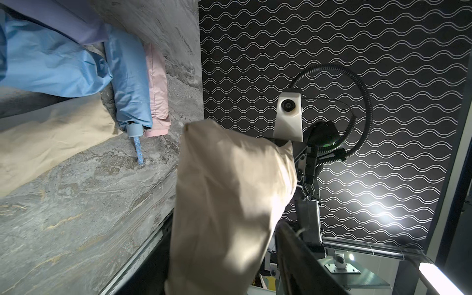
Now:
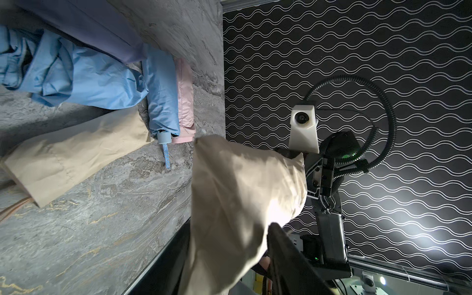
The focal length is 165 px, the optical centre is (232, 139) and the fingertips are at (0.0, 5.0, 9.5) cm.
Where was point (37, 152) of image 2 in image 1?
out of view
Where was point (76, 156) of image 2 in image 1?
[18, 151]
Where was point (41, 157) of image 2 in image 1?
out of view
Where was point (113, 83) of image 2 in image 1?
[66, 65]
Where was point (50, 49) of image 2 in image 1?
out of view
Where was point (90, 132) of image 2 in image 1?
[38, 122]
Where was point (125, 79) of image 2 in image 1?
[81, 62]
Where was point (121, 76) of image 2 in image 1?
[76, 57]
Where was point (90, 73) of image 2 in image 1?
[33, 51]
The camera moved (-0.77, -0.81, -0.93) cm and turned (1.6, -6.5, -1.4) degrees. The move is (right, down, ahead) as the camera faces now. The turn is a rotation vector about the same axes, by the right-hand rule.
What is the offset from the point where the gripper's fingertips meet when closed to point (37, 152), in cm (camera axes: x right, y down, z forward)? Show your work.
Same point in image 1: out of view, so can't triangulate
Depth ≈ 17.8 cm
Right of the camera = (x - centre x) * depth / focal length = (37 - 232) * 17.8 / 165 = -21.0 cm
Down from the camera = (y - centre y) * depth / focal length = (152 - 139) * 17.8 / 165 = 1.4 cm
Offset = (right, down, depth) - fingertips = (-21.0, 1.4, 17.8) - (0.0, 5.0, 9.5) = (-21.0, -3.6, 8.3) cm
Between the fingers? no
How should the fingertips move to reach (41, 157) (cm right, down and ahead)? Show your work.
Same point in image 1: out of view, so can't triangulate
Depth ≈ 18.0 cm
Right of the camera = (x - centre x) * depth / focal length = (41 - 232) * 18.0 / 165 = -20.8 cm
Down from the camera = (y - centre y) * depth / focal length = (157 - 139) * 18.0 / 165 = 2.0 cm
Offset = (right, down, depth) - fingertips = (-20.8, 2.0, 18.0) - (0.0, 5.0, 9.5) = (-20.8, -3.0, 8.5) cm
Between the fingers? no
